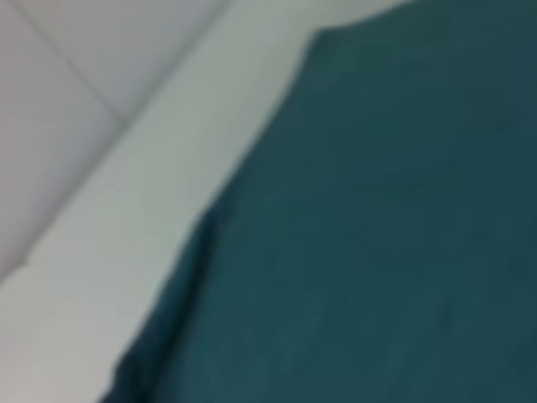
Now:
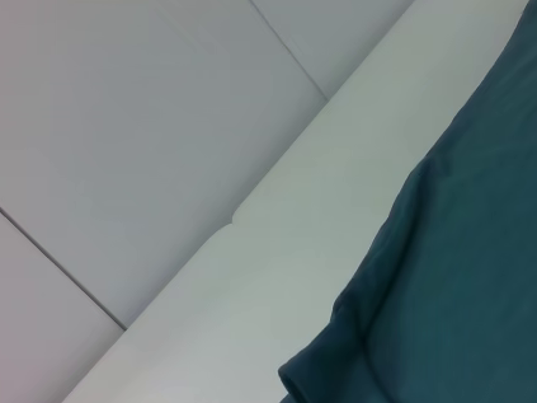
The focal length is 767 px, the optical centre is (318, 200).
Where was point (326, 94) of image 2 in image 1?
[125, 121]
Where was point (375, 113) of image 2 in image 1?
[169, 147]
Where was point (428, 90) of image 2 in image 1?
[219, 126]
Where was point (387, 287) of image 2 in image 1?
[169, 344]
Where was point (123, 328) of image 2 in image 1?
out of view
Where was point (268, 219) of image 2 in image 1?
[62, 261]
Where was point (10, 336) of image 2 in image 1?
out of view
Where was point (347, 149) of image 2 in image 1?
[142, 185]
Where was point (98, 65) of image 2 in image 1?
out of view
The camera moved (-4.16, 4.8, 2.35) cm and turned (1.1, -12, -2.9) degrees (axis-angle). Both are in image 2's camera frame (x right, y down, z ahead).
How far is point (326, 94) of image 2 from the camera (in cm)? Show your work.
Match in image 1: (125, 121)
Lens distortion: small
With the camera's turn undone = (125, 121) rotated by (-1.1, 12, 2.9) degrees = (293, 133)
Shift in y = 133 - 94 = 39 px
Pixels from centre = 133 - 200 = -67 px
Depth = (focal length · move down - pixels from centre · move ahead) / shift = (767 · 4.8 - (-67) · 2.35) / 39 = (3681.6 - (-157.45)) / 39 = 3839.05 / 39 = 98.4 cm
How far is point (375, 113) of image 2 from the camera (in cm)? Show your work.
Match in image 1: (169, 147)
Lens distortion: small
With the camera's turn undone = (169, 147) rotated by (-1.1, 12, 2.9) degrees = (334, 159)
Shift in y = 159 - 113 = 46 px
Pixels from centre = 159 - 200 = -41 px
Depth = (focal length · move down - pixels from centre · move ahead) / shift = (767 · 4.8 - (-41) · 2.35) / 46 = (3681.6 - (-96.35)) / 46 = 3777.95 / 46 = 82.1 cm
